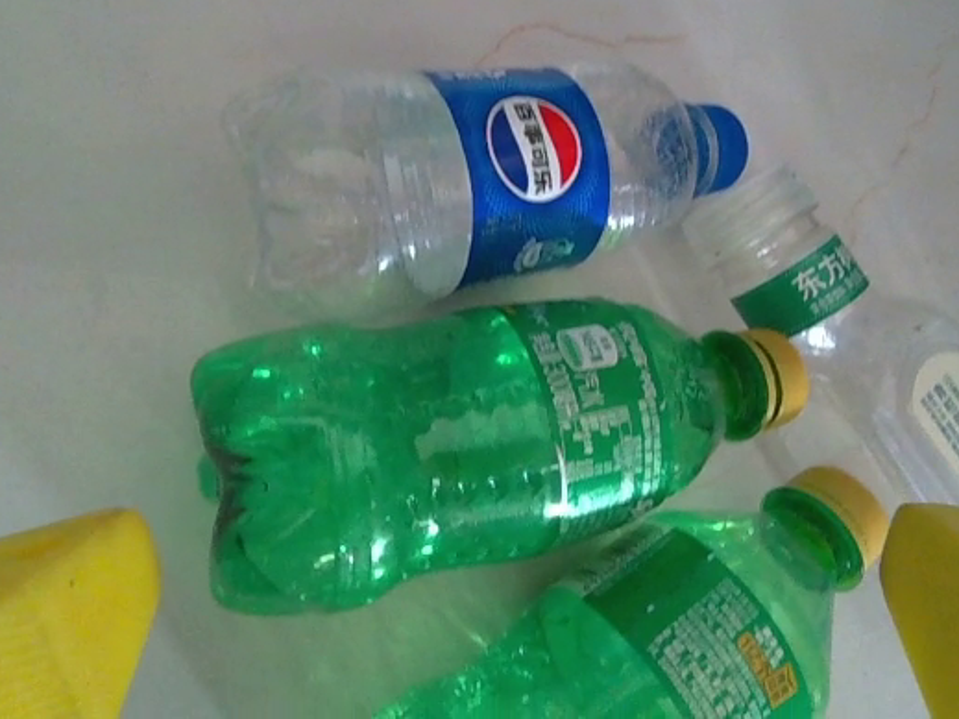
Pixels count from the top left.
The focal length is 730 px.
Question: Which vertical line of a 3x3 composition grid lies closer to the small bottle near (x=897, y=368): right or left? Return JSON.
Answer: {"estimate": "right"}

Question: Consider two statements: the green label near (x=826, y=280) is to the right of the blue label near (x=527, y=122), and the green label near (x=826, y=280) is to the left of the blue label near (x=527, y=122). Which statement fails, the second claim or the first claim? Return JSON.
Answer: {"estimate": "the second claim"}

Question: From the viewpoint of someone facing the lens, which side is the green label near (x=826, y=280) on when compared to the blue label near (x=527, y=122), left or right? Return JSON.
Answer: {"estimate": "left"}

Question: Right or left: which direction should I push the small bottle near (x=897, y=368) to close its gap with the photo's centre line? Return JSON.
Answer: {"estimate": "left"}

